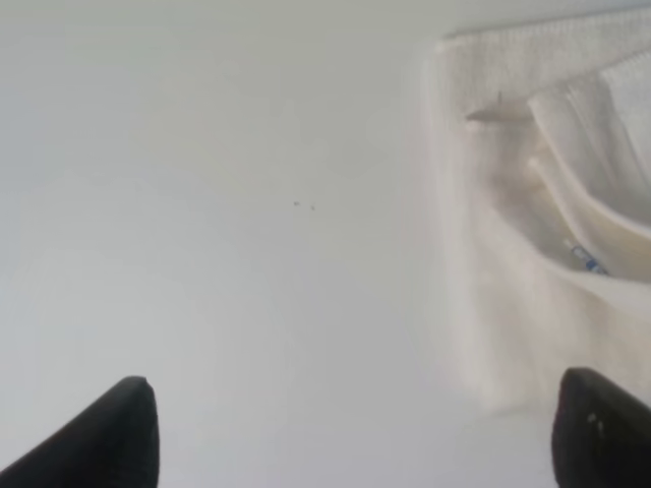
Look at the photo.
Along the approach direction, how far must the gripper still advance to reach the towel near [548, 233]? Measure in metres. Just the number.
0.17

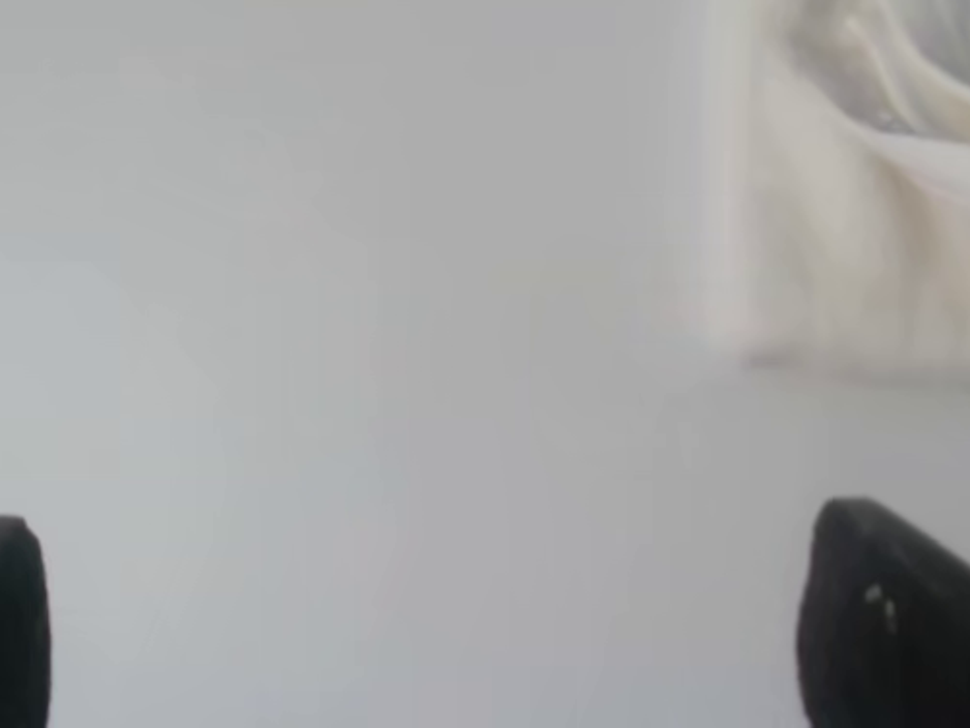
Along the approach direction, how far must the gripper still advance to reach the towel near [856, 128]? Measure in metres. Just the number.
0.27

